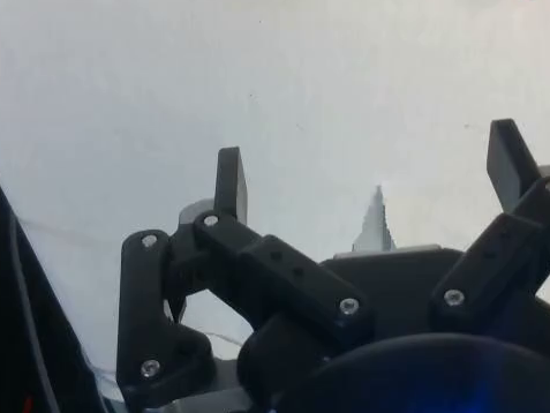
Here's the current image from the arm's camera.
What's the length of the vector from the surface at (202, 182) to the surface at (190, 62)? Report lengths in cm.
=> About 13.5 cm
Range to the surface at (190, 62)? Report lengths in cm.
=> About 60.4 cm
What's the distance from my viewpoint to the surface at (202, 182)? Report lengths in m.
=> About 0.697 m
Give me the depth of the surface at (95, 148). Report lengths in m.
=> About 0.670 m
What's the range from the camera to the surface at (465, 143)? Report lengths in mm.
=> About 660 mm
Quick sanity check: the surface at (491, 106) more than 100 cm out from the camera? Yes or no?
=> No
